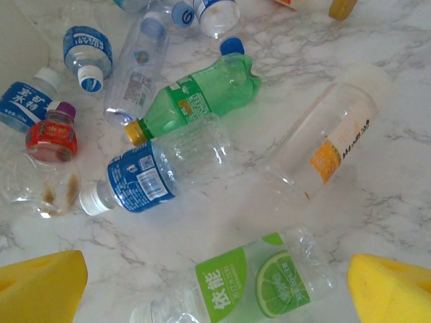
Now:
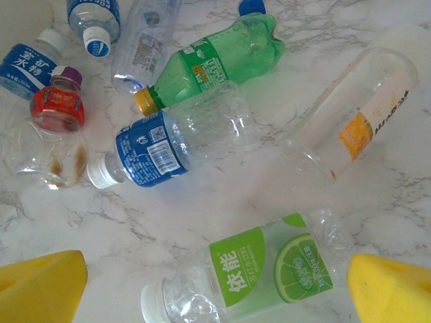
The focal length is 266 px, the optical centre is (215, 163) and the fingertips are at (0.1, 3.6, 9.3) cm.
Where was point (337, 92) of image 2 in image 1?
[308, 121]
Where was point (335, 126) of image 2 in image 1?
[306, 152]
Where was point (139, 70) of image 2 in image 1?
[130, 105]
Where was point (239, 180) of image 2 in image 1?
[223, 204]
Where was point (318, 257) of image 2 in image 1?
[295, 272]
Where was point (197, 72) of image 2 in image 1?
[183, 106]
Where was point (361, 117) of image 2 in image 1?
[329, 143]
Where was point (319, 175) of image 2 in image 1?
[295, 197]
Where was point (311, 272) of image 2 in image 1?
[289, 287]
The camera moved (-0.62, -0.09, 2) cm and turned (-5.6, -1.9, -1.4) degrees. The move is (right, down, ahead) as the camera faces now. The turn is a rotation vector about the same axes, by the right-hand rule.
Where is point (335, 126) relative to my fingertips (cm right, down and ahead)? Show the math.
In image 1: (306, 152)
Lens distortion: small
Corrected for the turn = (306, 152) rotated by (5.6, 1.9, 1.4) degrees = (317, 128)
Parallax in x = 317 - 335 = -18 px
Pixels from centre = 317 - 215 = 102 px
Depth = (focal length * move right - pixels from centre * move ahead) / parallax = (266 * (-0.62) - 102 * 2) / (-18) = (-164.92 - 204) / (-18) = -368.92 / (-18) = 20.5 cm
Right of the camera = (x - centre x) * depth / focal length = (335 - 215) * 20.5 / 266 = 9.2 cm
Down from the camera = (y - centre y) * depth / focal length = (126 - 163) * 20.5 / 266 = -2.9 cm
Offset = (right, down, depth) - fingertips = (9.2, -2.9, 20.5) - (0.1, 3.6, 9.3) = (9.1, -6.5, 11.2) cm
Between the fingers? no
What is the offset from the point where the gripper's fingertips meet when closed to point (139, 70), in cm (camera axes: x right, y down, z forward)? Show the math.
In image 1: (130, 105)
Lens distortion: small
Corrected for the turn = (130, 105) rotated by (5.6, 1.9, 1.4) degrees = (139, 76)
Parallax in y = 76 - 70 = 6 px, too small to triangulate
Estimated depth ~ 28.1 cm
Right of the camera = (x - centre x) * depth / focal length = (139 - 215) * 28.1 / 266 = -8.0 cm
Down from the camera = (y - centre y) * depth / focal length = (70 - 163) * 28.1 / 266 = -9.8 cm
Offset = (right, down, depth) - fingertips = (-8.0, -9.8, 28.1) - (0.1, 3.6, 9.3) = (-8.1, -13.4, 18.8) cm
Between the fingers? no
